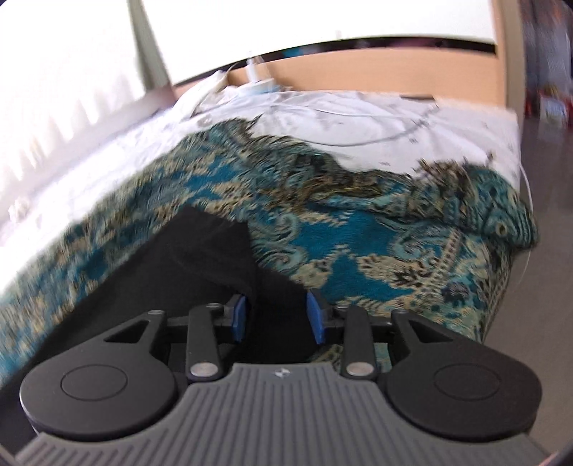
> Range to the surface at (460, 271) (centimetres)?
14.8 centimetres
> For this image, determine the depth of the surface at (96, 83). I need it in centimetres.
113.1 centimetres
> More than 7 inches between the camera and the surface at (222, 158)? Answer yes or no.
yes
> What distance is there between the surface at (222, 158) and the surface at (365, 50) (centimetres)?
44.8 centimetres
